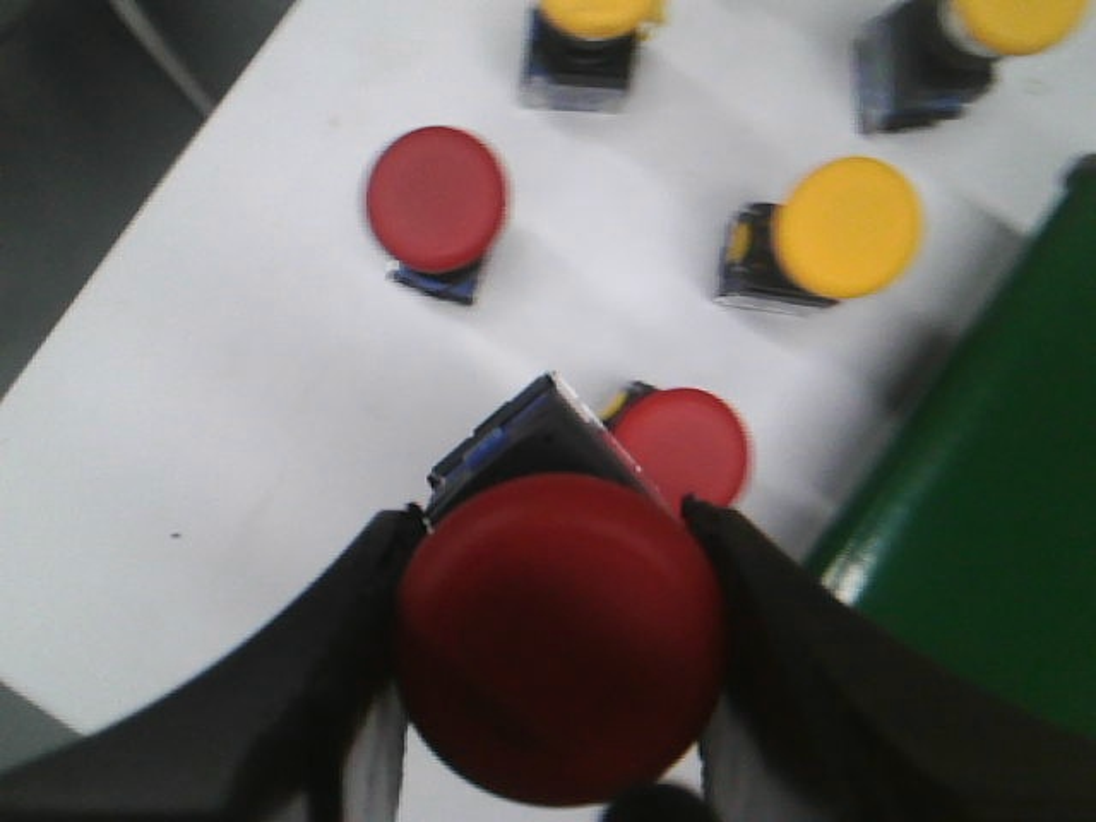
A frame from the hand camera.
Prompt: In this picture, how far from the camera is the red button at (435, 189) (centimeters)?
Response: 21.8 cm

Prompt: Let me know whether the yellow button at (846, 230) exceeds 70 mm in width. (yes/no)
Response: no

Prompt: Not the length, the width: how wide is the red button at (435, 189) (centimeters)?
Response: 3.6 cm

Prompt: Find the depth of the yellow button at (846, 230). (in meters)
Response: 0.222 m

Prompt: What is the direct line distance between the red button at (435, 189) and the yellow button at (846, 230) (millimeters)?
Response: 108 mm

